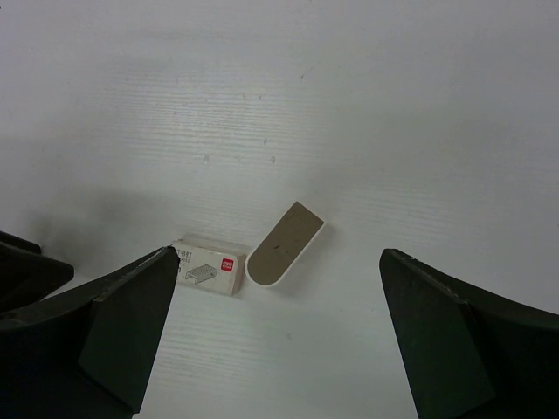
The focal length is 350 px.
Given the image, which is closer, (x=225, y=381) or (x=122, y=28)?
(x=225, y=381)

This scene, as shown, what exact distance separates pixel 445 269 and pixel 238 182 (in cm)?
16.1

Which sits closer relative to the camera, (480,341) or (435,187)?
(480,341)

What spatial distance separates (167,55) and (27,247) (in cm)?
19.0

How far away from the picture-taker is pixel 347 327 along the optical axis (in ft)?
0.804

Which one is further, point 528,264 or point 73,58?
point 73,58

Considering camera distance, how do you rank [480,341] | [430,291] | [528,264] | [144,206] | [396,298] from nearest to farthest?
[480,341] < [430,291] < [396,298] < [528,264] < [144,206]

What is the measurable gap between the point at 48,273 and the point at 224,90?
18.7 cm

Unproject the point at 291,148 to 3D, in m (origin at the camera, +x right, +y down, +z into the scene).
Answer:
(0.011, -0.045, 0.260)

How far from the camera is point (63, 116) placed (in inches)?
11.41

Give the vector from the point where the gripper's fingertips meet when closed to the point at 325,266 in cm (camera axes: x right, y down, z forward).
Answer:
(3.5, 2.2, 10.1)

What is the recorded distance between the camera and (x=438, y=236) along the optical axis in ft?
0.788

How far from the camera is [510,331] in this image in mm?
65

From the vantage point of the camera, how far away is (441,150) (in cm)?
24.4

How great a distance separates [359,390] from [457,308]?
189mm

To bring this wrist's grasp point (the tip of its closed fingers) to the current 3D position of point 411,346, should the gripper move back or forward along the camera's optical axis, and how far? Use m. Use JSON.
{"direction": "back", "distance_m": 0.035}

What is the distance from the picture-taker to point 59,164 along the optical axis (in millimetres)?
287

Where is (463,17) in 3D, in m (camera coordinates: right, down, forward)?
(0.136, -0.139, 0.248)

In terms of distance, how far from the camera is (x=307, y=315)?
250mm

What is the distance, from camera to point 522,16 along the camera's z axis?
242mm

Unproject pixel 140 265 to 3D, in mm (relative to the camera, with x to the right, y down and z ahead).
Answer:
(-47, 20, 119)

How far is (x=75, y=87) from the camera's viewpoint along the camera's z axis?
29.0cm

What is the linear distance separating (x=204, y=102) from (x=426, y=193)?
181mm

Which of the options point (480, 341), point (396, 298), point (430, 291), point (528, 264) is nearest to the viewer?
point (480, 341)

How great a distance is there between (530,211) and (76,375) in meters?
0.271

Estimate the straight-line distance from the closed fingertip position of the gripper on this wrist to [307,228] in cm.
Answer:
7.7

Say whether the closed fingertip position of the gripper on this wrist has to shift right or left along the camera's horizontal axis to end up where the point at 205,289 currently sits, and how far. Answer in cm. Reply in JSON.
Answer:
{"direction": "left", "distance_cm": 5.1}
